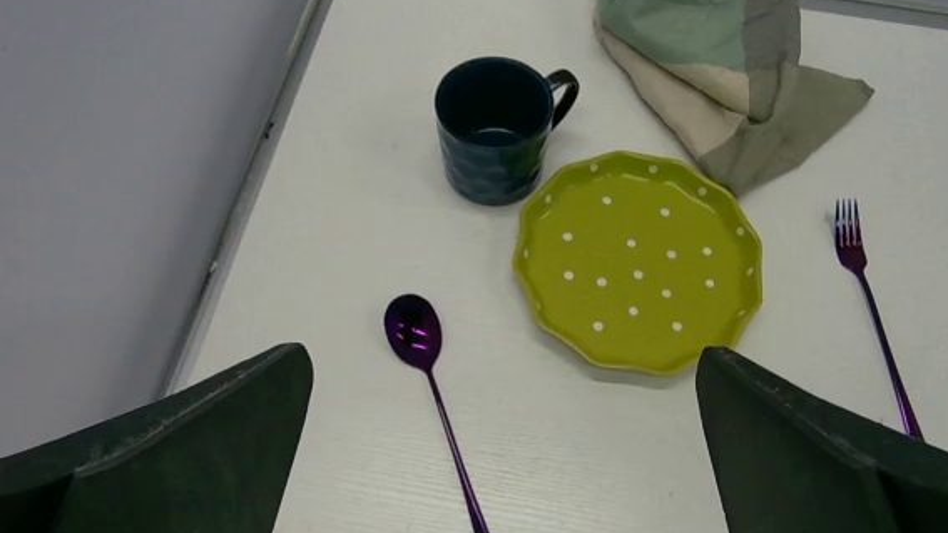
what's the side-to-side gap from the fingers to the purple spoon
[A] right by 0.078 m [B] left by 0.078 m
B
State the lateral offset of the dark blue mug with respect to the gripper tips.
[A] right by 0.025 m [B] left by 0.025 m
B
What's the horizontal offset of the yellow-green plate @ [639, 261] from the tool tip in this view?
[A] left by 0.091 m [B] right by 0.091 m
B
Work out how far the purple spoon is from the camera's viewpoint.
[A] 0.831 m [B] 0.469 m
B
